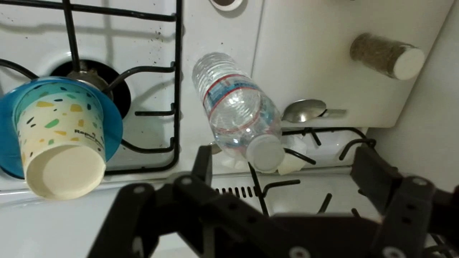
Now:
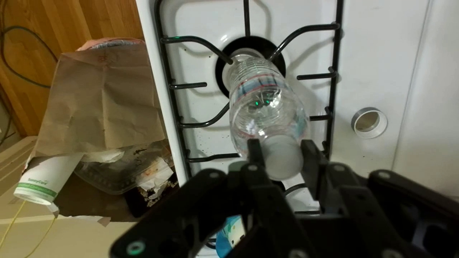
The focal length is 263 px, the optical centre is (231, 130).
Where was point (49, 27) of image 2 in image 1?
out of view
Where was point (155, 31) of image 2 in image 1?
out of view
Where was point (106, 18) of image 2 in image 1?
out of view
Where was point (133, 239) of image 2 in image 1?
on the gripper
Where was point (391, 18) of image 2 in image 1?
out of view
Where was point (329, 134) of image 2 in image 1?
[181, 3]
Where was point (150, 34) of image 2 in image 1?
out of view
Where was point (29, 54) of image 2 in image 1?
out of view
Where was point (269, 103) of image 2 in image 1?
out of view
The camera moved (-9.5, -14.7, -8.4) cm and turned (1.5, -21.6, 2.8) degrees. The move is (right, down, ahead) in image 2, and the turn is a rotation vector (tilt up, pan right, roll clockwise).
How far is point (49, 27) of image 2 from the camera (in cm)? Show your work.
Same point in image 1: out of view, so can't triangulate
Depth by eye ≈ 125.7 cm
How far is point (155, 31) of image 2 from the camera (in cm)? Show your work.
Same point in image 1: out of view, so can't triangulate
Depth by eye ≈ 33.7 cm
